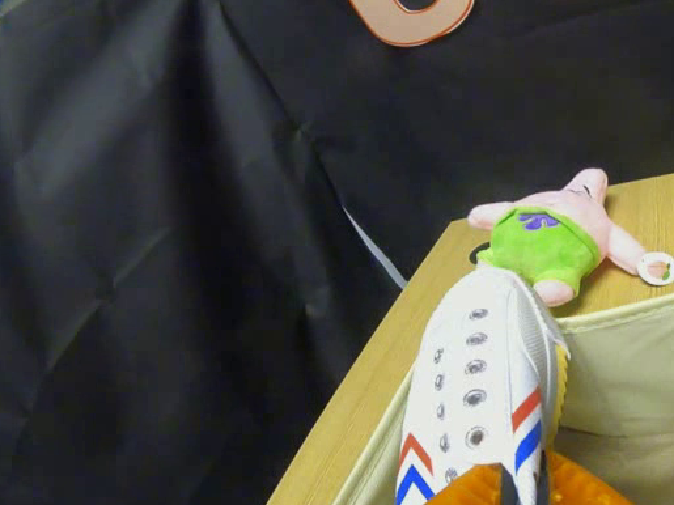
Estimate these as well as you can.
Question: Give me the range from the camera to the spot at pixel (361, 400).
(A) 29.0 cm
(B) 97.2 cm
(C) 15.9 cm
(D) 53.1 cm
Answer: D

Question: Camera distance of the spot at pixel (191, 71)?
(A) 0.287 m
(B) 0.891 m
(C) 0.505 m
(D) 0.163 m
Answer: B

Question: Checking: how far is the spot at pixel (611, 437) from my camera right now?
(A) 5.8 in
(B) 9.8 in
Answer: B

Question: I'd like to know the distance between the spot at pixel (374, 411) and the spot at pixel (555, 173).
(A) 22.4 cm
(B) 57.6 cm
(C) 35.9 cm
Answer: B

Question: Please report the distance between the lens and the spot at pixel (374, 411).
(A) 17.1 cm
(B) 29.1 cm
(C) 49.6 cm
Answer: C

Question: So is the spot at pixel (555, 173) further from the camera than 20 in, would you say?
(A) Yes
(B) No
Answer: A

